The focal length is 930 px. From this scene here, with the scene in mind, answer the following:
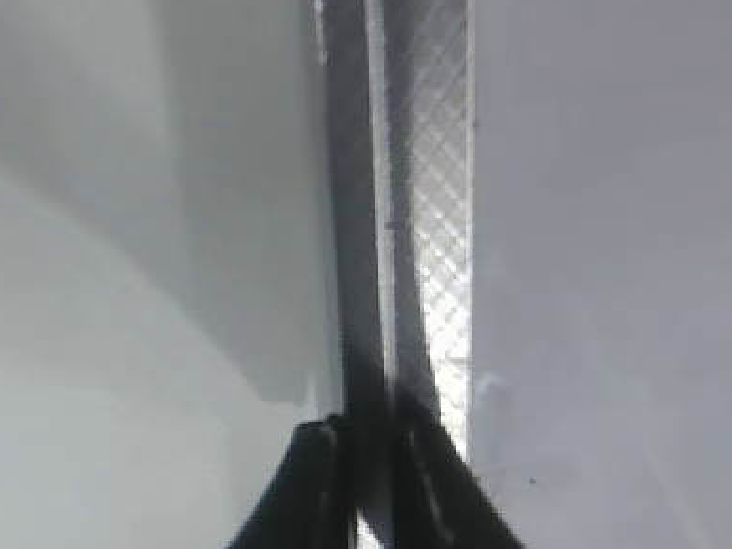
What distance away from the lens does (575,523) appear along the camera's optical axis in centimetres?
15.3

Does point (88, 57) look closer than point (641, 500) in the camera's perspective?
Yes

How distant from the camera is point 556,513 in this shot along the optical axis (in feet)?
0.50

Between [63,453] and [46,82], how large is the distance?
0.06 meters

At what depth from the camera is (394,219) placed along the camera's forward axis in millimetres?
118

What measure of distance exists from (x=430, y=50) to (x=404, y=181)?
1.6 cm

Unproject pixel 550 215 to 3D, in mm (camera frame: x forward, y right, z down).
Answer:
(123, 24, -8)

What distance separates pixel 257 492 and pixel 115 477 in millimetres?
22

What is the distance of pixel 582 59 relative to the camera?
11.3 centimetres

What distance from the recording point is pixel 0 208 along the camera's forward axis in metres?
0.12

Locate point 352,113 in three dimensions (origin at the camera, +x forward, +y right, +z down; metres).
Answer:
(0.111, -0.002, -0.019)

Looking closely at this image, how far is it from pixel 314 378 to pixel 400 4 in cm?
5.6

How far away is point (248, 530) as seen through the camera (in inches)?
3.55

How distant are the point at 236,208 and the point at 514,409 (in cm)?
5.2

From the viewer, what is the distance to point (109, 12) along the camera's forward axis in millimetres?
104

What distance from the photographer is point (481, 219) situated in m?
0.12

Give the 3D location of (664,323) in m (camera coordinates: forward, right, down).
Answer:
(0.135, 0.043, 0.007)

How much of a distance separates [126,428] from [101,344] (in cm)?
1.5

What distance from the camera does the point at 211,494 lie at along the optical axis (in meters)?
0.14

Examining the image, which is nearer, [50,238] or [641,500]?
[50,238]

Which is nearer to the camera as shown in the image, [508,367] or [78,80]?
[78,80]
